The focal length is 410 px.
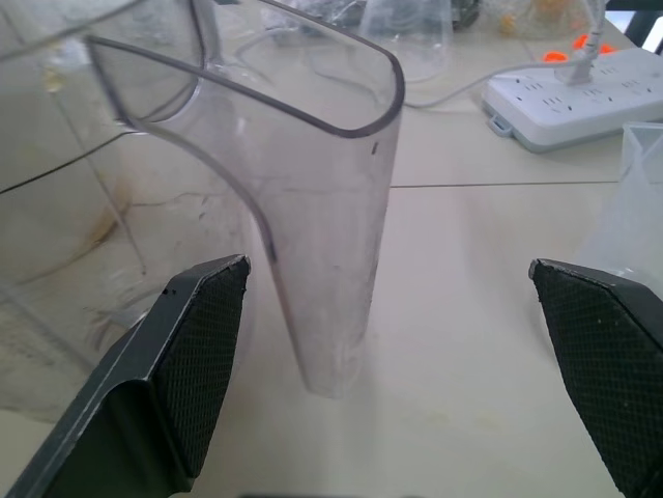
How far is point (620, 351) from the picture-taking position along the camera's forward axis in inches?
2.69

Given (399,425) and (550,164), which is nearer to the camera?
(399,425)

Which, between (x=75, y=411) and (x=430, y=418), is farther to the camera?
(x=430, y=418)

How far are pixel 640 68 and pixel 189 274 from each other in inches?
16.98

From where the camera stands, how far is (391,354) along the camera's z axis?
19.7 cm

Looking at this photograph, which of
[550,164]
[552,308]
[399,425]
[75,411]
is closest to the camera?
[75,411]

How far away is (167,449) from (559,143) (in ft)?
1.139

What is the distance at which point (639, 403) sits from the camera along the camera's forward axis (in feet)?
0.209

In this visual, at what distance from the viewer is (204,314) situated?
0.073 m

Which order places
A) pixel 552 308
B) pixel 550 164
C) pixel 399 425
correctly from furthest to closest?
pixel 550 164 > pixel 399 425 > pixel 552 308

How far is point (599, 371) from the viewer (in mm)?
73

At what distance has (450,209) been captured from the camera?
269 millimetres

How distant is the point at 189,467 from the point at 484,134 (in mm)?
327

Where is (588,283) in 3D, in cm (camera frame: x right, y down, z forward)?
(5.0, 0.7, 7.8)

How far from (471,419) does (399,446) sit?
3.3 cm

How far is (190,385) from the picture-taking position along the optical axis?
66 mm

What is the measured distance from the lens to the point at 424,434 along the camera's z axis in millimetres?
174

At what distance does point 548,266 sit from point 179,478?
8.6 centimetres

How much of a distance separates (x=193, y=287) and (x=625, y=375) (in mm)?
74

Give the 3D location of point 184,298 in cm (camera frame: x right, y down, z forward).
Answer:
(-2.5, 0.9, 7.1)

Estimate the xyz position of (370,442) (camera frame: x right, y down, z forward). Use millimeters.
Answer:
(18, 82, 172)

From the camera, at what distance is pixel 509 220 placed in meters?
0.264

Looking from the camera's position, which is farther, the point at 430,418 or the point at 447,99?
the point at 447,99
